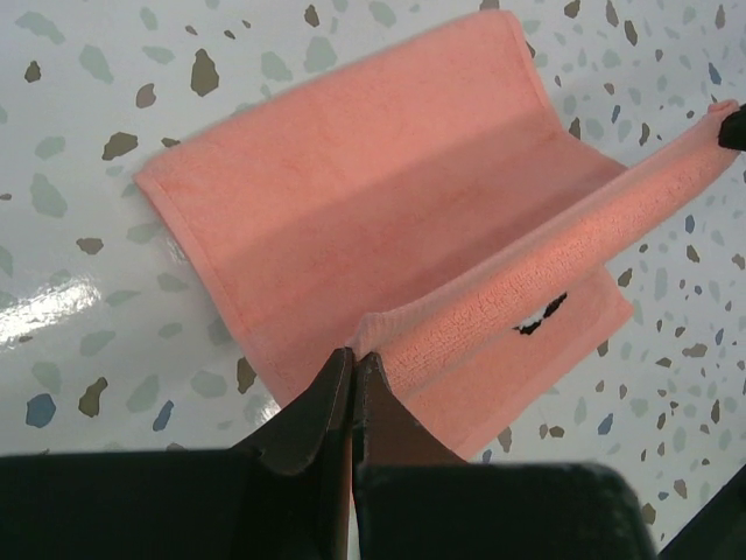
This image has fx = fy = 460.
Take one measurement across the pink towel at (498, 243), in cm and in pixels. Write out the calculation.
Physical size ~ 24.9 cm
Endpoints: (380, 54), (574, 363)
Size in pixels = sqrt((574 - 380)**2 + (363 - 54)**2) = 365 px
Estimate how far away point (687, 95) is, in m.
0.384
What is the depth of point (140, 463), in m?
0.033
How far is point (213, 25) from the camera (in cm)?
24.4
